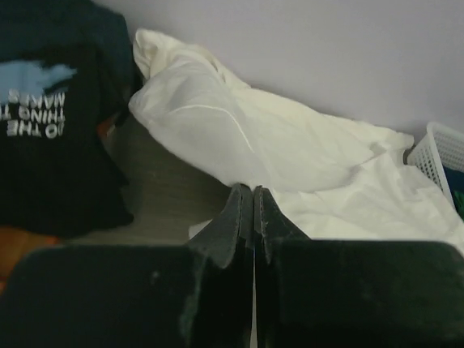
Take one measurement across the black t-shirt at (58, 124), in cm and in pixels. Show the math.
Actual size ≈ 21.2 cm
Edge pixels: (52, 48), (67, 236)
Size in the image = √((67 - 52)² + (236 - 48)²) = 189 px
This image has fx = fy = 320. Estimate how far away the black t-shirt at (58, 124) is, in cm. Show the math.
Depth = focal length · actual size / size in the image = 320 · 21.2 / 189 = 35.9 cm
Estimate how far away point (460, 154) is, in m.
0.789
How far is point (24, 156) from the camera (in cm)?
32.0
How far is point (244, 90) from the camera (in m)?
0.587
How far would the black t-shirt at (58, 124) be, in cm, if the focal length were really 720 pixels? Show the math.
Depth = focal length · actual size / size in the image = 720 · 21.2 / 189 = 80.8 cm
